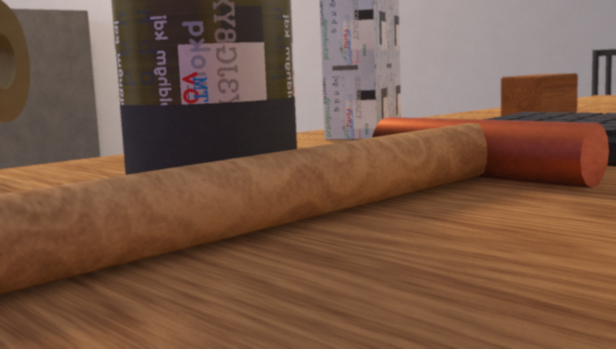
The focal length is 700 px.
Q1. Estimate how far from the lens the hammer at pixel [275, 190] is.
A: 11.9 centimeters
B: 6.2 centimeters
C: 22.7 centimeters
D: 3.2 centimeters
A1. C

Q2. In this picture, how far from the camera is pixel [561, 35]?
A: 389.1 centimeters
B: 266.7 centimeters
C: 182.8 centimeters
A2. A

Q3. Could you work out the distance between the block at pixel [539, 93] and the hammer at pixel [275, 190]?
A: 196.1 centimeters
B: 409.5 centimeters
C: 44.9 centimeters
D: 93.9 centimeters
A3. C

Q4. What's the range from the camera to the block at pixel [539, 93]?
A: 31.4 centimeters
B: 61.6 centimeters
C: 120.5 centimeters
A4. B

